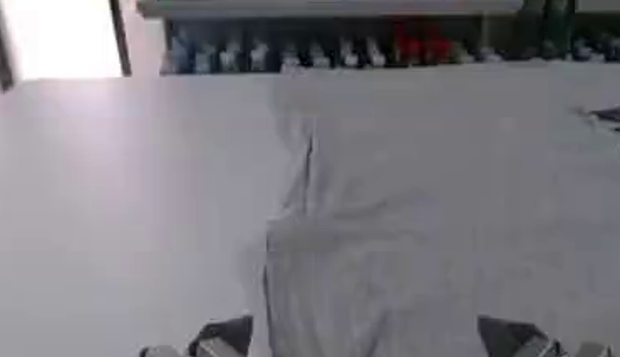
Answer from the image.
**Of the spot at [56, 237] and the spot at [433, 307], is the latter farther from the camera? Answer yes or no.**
no

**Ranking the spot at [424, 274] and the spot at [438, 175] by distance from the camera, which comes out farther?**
the spot at [438, 175]

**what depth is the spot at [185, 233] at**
approximately 32.8 cm

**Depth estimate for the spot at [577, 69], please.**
approximately 57.7 cm

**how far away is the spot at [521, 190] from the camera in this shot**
approximately 36.4 cm

